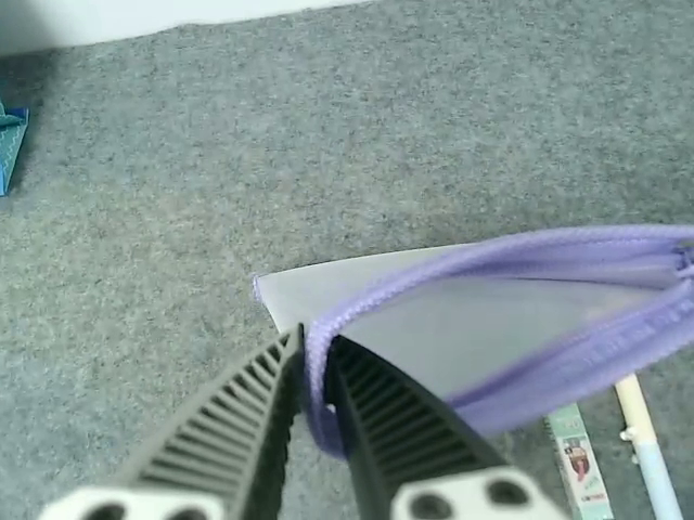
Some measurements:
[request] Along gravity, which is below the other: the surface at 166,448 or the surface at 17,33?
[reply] The surface at 17,33.
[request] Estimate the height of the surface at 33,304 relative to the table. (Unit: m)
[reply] ~0.000 meters.
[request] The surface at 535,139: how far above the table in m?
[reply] ~0.000 meters.
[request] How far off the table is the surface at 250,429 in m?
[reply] ~0.209 meters.
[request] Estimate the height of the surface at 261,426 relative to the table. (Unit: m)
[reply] ~0.209 meters.
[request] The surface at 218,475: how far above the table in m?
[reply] ~0.218 meters.
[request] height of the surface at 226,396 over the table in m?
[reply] ~0.203 meters.
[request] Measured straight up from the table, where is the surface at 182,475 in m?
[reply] ~0.218 meters.
